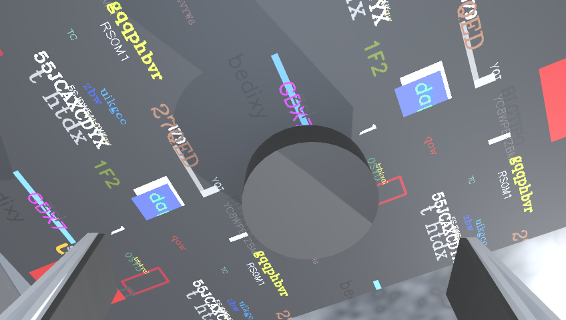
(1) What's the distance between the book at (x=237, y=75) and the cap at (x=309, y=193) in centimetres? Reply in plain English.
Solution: Somewhere around 3.3 cm.
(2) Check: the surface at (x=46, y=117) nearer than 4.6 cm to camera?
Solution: Nope
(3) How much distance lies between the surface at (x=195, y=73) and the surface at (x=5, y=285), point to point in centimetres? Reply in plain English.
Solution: Around 11.3 cm, point to point.
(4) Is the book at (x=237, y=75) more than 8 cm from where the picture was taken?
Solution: Yep
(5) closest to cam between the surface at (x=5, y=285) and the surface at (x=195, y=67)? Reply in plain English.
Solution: The surface at (x=195, y=67) is nearer.
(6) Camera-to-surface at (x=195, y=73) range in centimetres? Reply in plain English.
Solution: I'd say 9.9 cm.
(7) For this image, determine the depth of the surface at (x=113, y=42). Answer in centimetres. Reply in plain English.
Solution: 9.5 cm from the camera.
